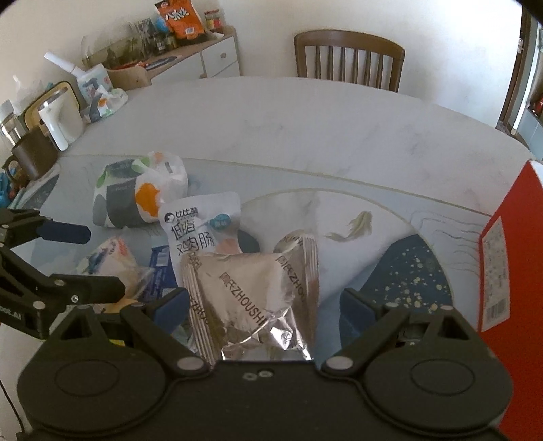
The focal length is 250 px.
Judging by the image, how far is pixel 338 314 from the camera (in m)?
0.179

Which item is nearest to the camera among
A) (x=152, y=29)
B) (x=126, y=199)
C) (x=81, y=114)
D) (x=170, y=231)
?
(x=170, y=231)

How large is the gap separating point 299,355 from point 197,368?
4.36 inches

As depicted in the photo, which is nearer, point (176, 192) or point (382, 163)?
point (176, 192)

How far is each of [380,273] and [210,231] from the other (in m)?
0.145

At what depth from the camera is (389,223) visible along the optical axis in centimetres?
22.3

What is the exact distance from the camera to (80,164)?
371 mm

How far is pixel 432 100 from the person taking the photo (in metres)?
0.838

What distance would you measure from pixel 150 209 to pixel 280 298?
0.533 ft

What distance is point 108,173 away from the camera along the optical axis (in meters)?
0.238

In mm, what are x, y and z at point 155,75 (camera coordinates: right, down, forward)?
(-329, -465, 592)

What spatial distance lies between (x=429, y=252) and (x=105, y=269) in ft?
0.906

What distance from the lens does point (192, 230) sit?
0.198m

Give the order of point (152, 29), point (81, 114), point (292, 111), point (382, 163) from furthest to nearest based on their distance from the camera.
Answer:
1. point (152, 29)
2. point (81, 114)
3. point (292, 111)
4. point (382, 163)

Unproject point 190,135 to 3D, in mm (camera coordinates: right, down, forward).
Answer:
(-115, -147, 353)

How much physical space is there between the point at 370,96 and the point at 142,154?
0.403 m

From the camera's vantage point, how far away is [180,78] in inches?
27.32

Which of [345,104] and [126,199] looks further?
[345,104]

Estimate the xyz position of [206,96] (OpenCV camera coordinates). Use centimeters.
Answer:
(-12.0, -27.3, 44.5)

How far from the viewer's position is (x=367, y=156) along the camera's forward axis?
283mm

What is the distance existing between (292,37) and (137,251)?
1090mm

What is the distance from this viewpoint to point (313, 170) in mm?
276

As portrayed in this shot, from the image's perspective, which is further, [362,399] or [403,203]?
[403,203]
